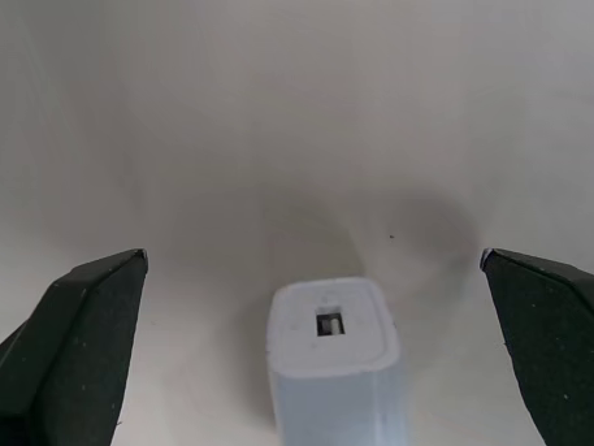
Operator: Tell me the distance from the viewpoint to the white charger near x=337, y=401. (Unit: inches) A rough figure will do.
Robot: Maybe 3 in.
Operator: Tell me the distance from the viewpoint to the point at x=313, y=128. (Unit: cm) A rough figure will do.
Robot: Its depth is about 10 cm.
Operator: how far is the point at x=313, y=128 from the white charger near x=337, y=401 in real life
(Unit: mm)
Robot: About 52 mm.
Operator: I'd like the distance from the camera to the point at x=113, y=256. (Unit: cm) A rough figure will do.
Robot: I'd estimate 9 cm.
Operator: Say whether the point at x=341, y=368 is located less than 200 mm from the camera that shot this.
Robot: Yes.
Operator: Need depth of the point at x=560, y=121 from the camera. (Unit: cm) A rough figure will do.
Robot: It's roughly 10 cm from the lens.
